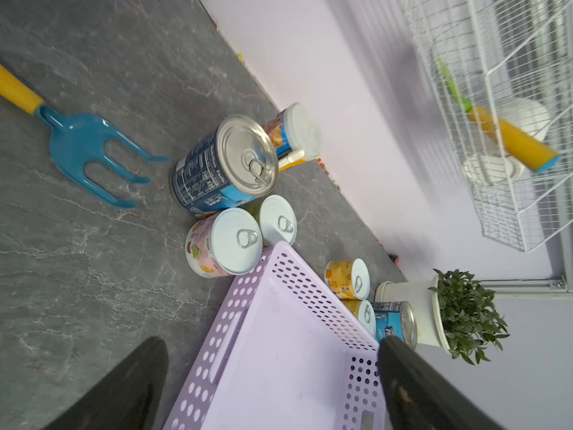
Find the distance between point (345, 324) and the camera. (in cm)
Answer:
42.1 cm
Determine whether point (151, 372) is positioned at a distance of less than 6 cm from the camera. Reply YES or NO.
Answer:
NO
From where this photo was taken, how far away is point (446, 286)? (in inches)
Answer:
23.7 in
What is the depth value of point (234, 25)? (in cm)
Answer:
43.3 cm
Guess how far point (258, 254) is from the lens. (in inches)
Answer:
12.0 in
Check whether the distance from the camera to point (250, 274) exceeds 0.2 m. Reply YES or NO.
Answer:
YES
